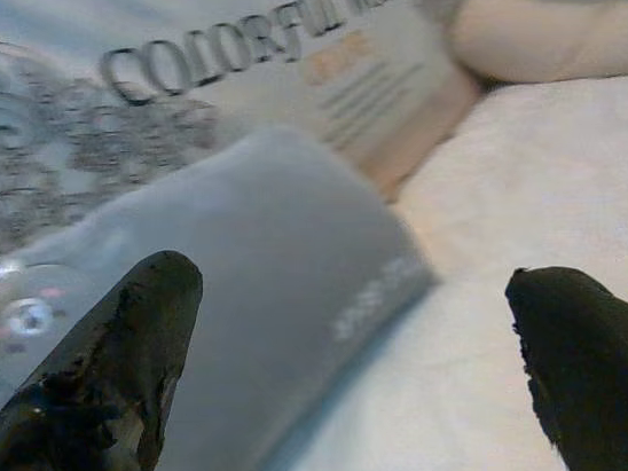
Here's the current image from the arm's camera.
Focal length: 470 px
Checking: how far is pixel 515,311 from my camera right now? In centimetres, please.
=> around 9.6 centimetres
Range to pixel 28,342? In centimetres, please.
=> around 26.9 centimetres
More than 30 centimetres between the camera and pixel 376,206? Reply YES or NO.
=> YES
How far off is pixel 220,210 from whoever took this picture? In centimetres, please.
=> around 34.6 centimetres
